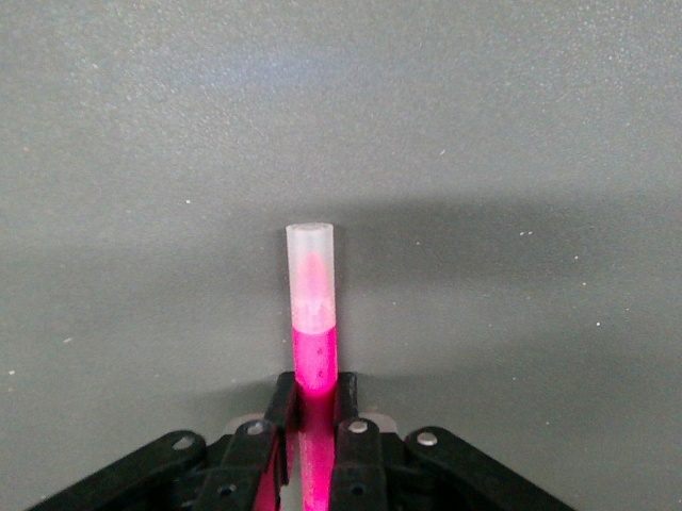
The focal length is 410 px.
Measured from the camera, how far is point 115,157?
0.14 meters

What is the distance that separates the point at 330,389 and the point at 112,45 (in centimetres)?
13.4

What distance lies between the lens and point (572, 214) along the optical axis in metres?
0.14

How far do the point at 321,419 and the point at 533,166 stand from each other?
0.376ft

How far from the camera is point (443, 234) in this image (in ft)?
0.47

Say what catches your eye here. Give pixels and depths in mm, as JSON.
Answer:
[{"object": "pink marker", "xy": [313, 318], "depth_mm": 140}]

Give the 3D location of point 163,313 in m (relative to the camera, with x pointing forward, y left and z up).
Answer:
(0.153, 0.067, -0.020)

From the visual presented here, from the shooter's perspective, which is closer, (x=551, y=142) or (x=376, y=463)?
(x=376, y=463)

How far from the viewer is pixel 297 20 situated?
0.415 feet

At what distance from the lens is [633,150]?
0.446 ft

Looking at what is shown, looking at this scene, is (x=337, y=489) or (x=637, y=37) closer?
(x=337, y=489)

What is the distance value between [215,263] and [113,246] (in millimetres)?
37

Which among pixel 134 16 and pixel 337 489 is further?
pixel 134 16

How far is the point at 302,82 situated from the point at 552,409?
15.4cm

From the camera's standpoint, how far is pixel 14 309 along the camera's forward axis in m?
0.15

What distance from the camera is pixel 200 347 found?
0.16m

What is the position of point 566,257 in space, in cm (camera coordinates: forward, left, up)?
(14.6, -7.9, 0.1)

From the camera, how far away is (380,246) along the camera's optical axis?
0.477ft
